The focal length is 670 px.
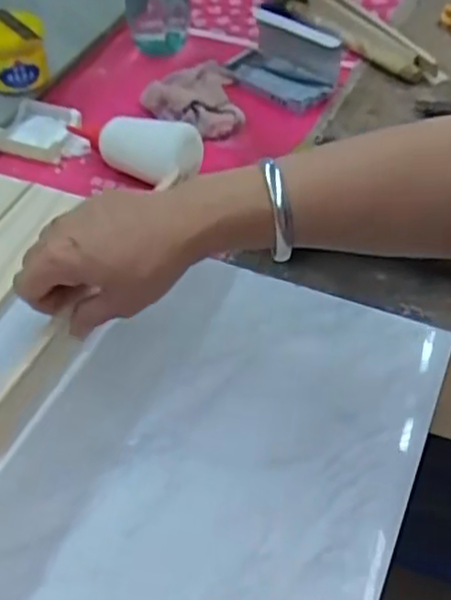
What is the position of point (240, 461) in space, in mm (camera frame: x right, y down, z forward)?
(10, 114, 467)

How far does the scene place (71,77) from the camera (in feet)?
2.744

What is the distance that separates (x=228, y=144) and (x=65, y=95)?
223 millimetres

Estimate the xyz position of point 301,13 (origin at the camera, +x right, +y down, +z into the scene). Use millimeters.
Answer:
(99, -376, 931)

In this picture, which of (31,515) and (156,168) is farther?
(156,168)

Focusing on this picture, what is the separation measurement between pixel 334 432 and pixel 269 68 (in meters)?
0.514

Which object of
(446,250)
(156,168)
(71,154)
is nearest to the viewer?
(446,250)

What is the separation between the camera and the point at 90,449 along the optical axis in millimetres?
458

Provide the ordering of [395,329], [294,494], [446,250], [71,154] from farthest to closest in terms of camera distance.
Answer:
1. [71,154]
2. [395,329]
3. [294,494]
4. [446,250]

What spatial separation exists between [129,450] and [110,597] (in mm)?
102

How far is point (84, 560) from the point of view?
411mm

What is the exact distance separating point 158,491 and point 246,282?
0.650 feet

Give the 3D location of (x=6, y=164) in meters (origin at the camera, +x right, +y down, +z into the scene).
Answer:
(-0.237, -0.145, 0.737)

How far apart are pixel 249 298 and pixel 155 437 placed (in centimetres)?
14.9

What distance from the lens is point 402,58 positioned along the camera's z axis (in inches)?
33.05

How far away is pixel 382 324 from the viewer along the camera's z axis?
0.557 meters

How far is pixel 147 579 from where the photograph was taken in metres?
0.406

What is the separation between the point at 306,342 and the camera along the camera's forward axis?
542mm

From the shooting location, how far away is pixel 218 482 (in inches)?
17.94

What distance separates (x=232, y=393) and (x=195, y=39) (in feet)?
1.914

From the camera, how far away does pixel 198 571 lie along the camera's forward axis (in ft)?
1.351

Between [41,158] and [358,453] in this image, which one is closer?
[358,453]

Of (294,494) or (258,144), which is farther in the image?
(258,144)
